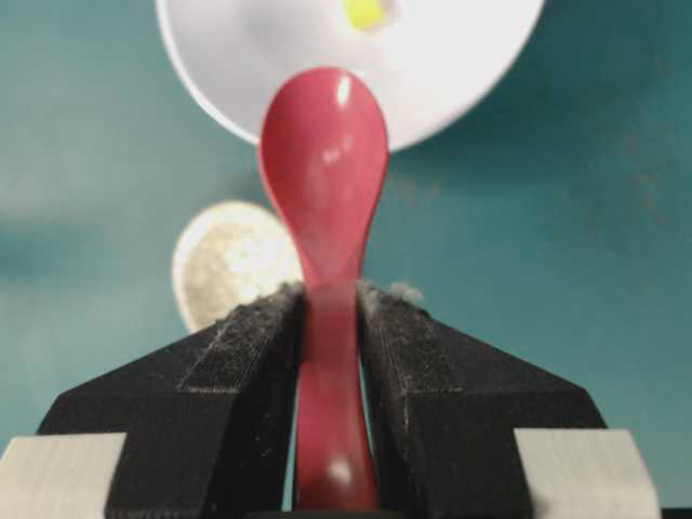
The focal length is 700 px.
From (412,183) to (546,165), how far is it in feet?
0.191

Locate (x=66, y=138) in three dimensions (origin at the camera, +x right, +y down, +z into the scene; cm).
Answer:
(-14.2, -6.7, 36.2)

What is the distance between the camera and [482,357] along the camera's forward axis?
102mm

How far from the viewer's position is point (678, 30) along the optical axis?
0.288m

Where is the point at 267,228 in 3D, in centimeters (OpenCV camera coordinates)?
(-3.2, -1.8, 30.2)

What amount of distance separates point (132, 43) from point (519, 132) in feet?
0.646

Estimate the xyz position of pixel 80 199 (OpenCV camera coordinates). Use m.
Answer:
(-0.133, -0.036, 0.358)

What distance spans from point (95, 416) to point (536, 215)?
0.815 feet

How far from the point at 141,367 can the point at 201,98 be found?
0.191 metres

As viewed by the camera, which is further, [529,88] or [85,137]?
[85,137]

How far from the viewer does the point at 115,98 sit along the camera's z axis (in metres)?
0.355

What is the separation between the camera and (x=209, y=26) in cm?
29.1

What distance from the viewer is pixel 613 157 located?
0.962 feet

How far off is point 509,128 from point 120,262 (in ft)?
0.651

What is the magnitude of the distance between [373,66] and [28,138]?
190 mm

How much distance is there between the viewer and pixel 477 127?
0.309 meters

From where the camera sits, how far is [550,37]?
30.1cm

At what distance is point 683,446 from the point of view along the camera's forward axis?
28.5 centimetres

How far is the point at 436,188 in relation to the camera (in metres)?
0.314

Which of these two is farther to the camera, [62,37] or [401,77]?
[62,37]

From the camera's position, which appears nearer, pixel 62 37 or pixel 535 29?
pixel 535 29
